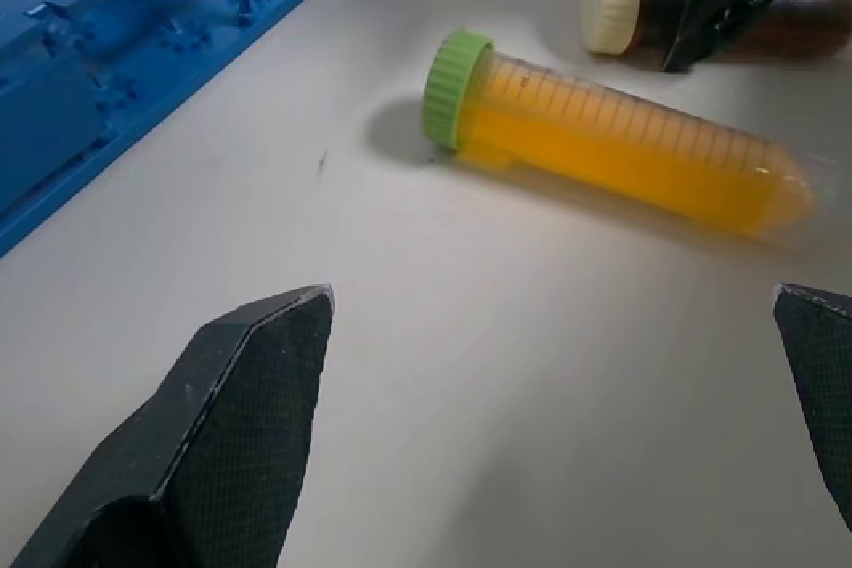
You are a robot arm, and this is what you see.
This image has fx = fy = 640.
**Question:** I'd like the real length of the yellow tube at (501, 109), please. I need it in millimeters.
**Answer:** 114 millimeters.

